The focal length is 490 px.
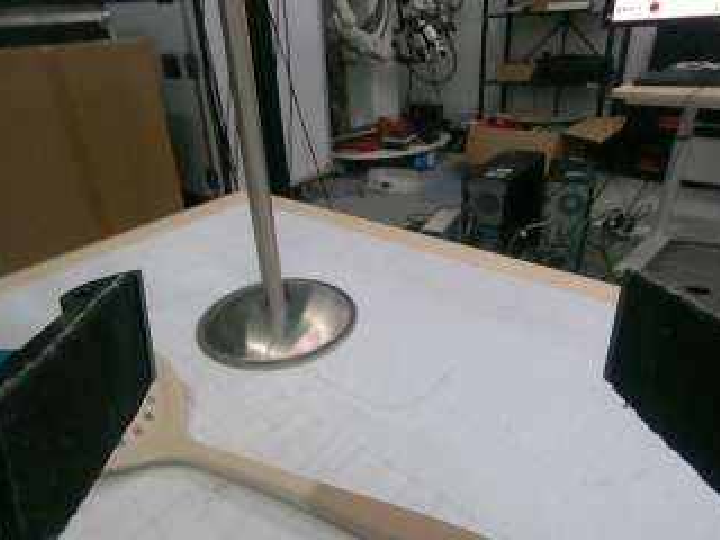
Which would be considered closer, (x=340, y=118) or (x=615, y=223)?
(x=615, y=223)

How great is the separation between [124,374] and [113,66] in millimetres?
2058

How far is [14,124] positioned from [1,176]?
187 millimetres

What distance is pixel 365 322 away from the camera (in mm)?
438

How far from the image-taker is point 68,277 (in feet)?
1.814

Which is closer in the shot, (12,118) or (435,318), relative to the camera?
(435,318)

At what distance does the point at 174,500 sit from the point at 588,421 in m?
0.263

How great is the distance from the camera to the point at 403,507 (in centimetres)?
27.4

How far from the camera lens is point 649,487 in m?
0.281

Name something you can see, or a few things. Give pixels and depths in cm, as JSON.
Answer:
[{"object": "handle", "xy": [300, 487], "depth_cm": 27.7}]

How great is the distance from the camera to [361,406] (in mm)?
345

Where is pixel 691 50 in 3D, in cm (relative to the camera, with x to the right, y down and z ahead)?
(153.8, -102.2, 237.1)

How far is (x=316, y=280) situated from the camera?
1.662ft

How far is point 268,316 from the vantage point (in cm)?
44.6

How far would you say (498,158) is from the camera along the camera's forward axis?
187.5 cm

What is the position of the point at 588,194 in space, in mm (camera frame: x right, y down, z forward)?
(743, -247, 1649)

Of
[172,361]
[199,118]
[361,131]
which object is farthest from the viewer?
[361,131]

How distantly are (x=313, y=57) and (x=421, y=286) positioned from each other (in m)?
2.288
